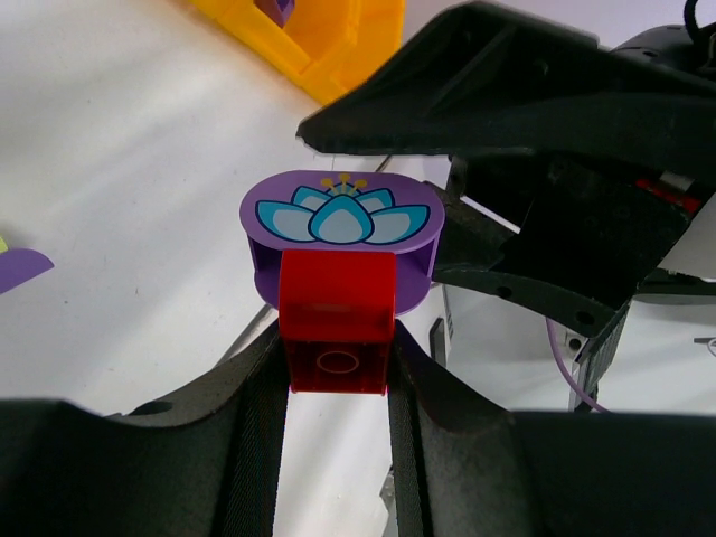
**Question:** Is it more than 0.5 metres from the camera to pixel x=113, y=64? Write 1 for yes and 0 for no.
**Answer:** 0

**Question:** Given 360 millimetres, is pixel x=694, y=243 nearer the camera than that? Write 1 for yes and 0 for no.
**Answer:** 1

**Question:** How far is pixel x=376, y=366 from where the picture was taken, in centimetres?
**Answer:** 13.3 centimetres

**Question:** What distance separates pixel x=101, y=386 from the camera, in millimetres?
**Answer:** 310 millimetres

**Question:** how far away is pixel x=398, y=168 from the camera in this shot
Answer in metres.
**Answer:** 0.741 metres

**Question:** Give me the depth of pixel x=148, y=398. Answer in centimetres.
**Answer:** 34.6 centimetres

